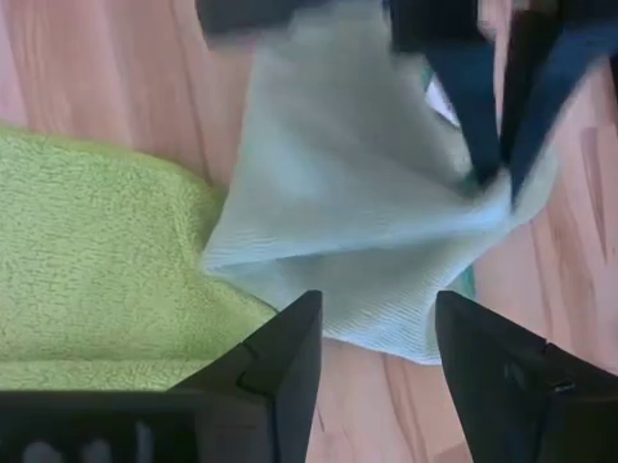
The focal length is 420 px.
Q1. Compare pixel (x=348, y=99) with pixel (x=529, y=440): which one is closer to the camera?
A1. pixel (x=529, y=440)

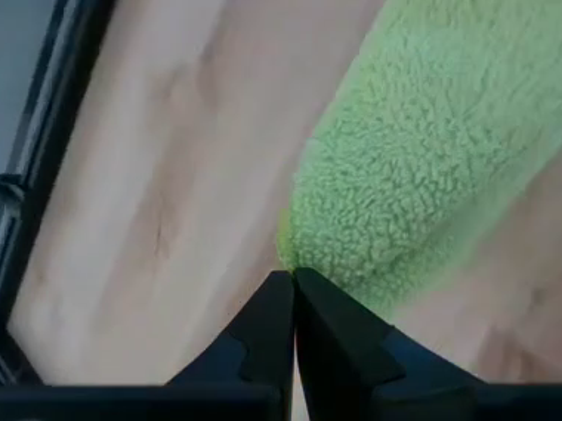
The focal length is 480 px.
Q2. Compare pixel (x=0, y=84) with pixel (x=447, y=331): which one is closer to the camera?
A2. pixel (x=447, y=331)

